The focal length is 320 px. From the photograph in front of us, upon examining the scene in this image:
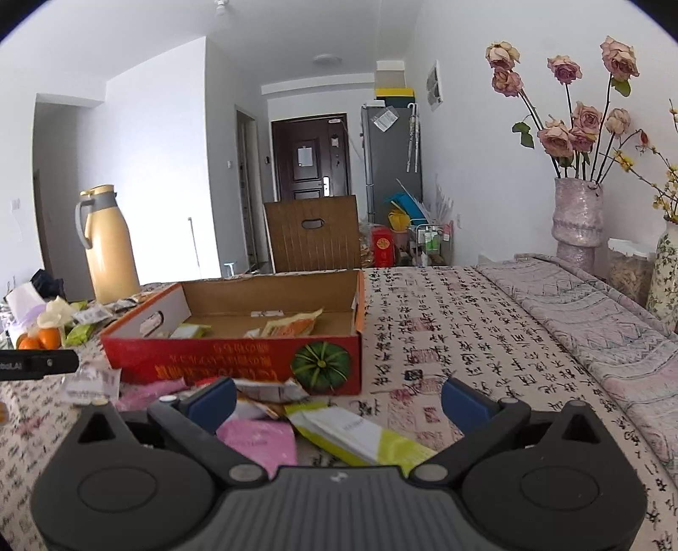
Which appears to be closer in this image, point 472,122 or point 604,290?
point 604,290

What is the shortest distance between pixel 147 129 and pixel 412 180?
2717 millimetres

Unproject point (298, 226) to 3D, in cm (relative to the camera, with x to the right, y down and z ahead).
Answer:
(-17.0, -32.6, 126.0)

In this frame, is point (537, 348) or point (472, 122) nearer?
point (537, 348)

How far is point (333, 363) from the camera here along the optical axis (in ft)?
0.96

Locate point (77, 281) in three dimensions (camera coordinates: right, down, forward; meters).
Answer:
(-3.326, -0.316, 2.948)

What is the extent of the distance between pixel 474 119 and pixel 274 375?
5.307ft

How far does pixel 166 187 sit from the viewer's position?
2.53m

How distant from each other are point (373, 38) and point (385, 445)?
375.9 cm

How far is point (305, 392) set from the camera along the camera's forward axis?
0.30 meters

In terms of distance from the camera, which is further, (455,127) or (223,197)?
(223,197)

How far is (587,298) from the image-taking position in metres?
0.44

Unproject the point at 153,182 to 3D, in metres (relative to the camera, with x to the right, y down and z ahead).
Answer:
(-1.821, -1.206, 2.515)

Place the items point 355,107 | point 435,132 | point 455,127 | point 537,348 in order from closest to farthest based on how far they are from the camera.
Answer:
1. point 537,348
2. point 455,127
3. point 435,132
4. point 355,107

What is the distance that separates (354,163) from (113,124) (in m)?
3.40

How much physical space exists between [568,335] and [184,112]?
3200 mm

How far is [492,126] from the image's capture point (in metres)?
1.12

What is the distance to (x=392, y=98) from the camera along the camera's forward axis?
2.66m

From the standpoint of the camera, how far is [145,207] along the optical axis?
2.60 m

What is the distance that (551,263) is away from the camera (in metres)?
0.61

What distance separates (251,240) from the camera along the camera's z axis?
3.78 metres

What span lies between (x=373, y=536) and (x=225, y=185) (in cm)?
336.8

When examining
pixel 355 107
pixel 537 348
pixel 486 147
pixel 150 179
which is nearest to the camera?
pixel 537 348
